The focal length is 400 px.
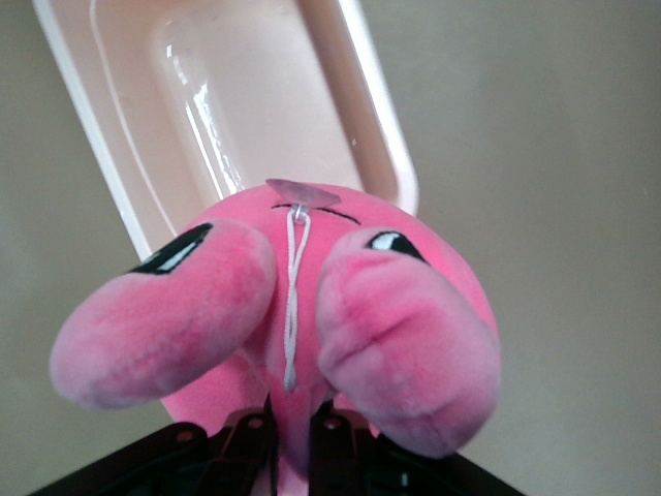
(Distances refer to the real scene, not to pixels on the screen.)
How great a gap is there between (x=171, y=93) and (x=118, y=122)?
0.310 feet

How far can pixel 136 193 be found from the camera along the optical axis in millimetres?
355

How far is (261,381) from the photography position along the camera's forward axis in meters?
0.132

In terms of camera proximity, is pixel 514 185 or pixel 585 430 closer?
pixel 514 185

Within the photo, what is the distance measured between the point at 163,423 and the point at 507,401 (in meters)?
0.433

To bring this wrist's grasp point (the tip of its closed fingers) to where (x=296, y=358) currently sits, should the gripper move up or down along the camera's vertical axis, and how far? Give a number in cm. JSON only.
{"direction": "up", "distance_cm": 2.5}

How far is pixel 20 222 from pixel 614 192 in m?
0.701

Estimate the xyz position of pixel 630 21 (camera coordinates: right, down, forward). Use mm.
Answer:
(308, -236, 411)

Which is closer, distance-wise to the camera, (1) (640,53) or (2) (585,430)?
(1) (640,53)

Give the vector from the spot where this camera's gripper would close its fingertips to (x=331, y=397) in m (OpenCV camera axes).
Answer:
(0.010, -0.014, -0.040)

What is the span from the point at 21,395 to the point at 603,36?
32.17 inches

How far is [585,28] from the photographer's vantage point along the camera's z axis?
0.414m

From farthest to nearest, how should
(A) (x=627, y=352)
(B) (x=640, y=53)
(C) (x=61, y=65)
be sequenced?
(A) (x=627, y=352), (B) (x=640, y=53), (C) (x=61, y=65)

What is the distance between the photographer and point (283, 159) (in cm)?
45.5

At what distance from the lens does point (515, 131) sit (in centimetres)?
43.3

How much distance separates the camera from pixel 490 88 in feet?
1.407

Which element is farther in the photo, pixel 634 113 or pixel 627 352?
pixel 627 352

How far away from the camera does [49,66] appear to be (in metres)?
0.460

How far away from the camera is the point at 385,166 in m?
0.330

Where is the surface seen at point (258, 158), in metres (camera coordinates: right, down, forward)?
(-0.085, -0.104, 0.456)

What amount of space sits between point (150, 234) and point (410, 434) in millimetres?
318

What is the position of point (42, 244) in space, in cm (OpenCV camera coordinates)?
(-36.1, -0.6, 49.3)

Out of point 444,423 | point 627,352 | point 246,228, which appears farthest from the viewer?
point 627,352

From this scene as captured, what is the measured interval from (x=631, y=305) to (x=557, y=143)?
8.08 inches

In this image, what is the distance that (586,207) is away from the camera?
1.444 ft

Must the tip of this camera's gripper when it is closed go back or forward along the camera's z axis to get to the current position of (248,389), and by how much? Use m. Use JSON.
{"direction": "back", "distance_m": 0.025}

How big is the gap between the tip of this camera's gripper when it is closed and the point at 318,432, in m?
0.051
